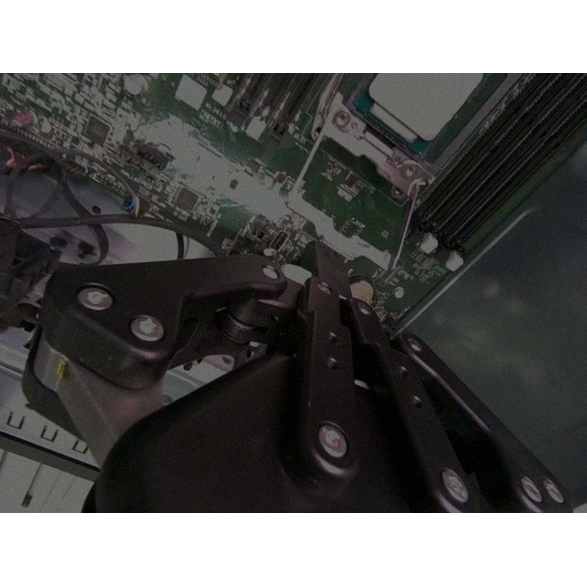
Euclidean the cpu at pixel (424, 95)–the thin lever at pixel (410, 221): 67 mm.
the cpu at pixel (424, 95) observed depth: 176 mm.
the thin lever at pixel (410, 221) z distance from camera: 216 mm.
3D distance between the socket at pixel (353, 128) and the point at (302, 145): 29 mm.
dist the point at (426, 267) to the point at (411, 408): 168 mm.
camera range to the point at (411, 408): 84 mm.
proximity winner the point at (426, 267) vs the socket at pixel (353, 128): The socket at pixel (353, 128).
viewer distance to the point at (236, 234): 229 mm.
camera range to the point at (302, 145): 199 mm.
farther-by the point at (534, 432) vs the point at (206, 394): 71 mm.
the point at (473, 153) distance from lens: 195 mm.
